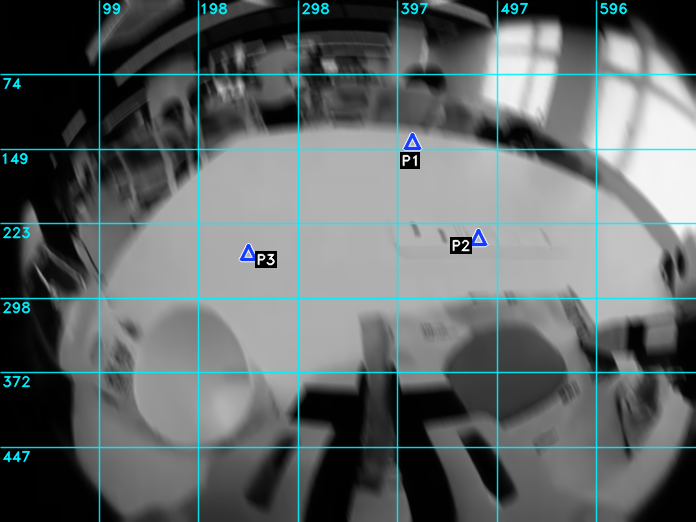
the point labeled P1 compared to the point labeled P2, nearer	the point labeled P2
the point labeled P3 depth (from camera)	22.7 cm
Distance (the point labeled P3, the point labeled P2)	27.8 cm
